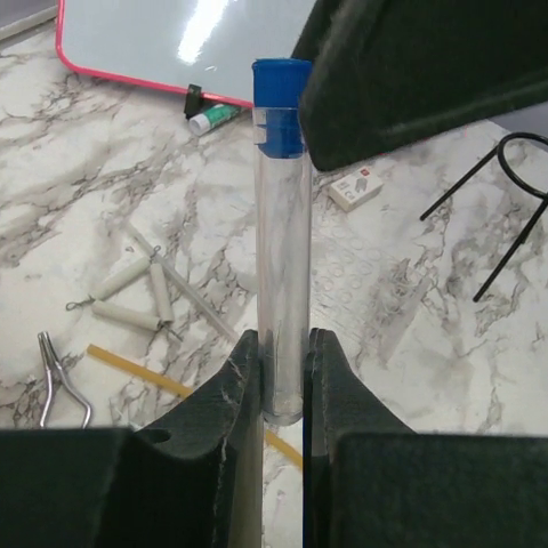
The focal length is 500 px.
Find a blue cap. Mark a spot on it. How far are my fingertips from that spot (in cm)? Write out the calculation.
Where the fingertips would meet: pixel (292, 342), depth ≈ 14.9 cm
Blue cap: pixel (280, 73), depth ≈ 9.5 cm
Forward = object depth − fingertip depth = 9.5 − 14.9 = -5.4 cm
Right of the fingertips ≈ 0.0 cm
Down from the fingertips ≈ -5.9 cm
Straight-line distance = √(forward² + right² + down²) = √((-5.4)² + 0.0² + (-5.9)²) = 8.0 cm
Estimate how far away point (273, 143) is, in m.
0.10
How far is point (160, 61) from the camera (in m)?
0.52
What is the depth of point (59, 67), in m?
0.54
